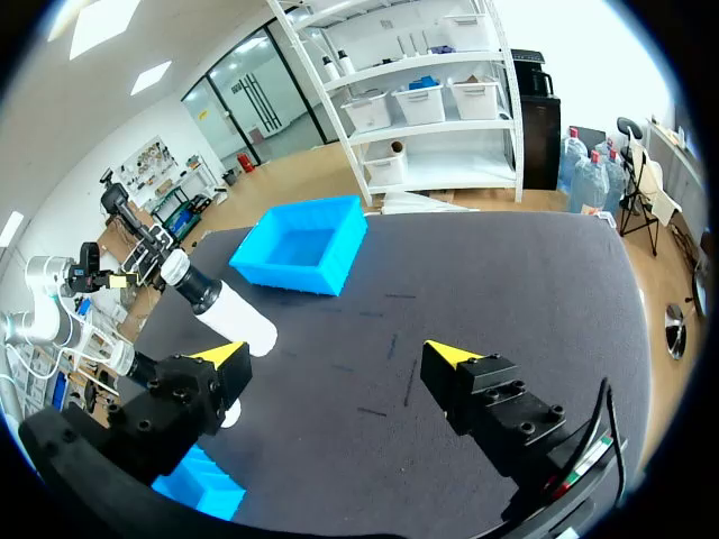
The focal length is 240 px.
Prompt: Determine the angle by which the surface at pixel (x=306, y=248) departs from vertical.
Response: about 89°

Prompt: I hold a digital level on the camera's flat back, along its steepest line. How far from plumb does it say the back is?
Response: about 46°

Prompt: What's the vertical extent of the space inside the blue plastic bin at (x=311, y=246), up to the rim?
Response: about 7 cm

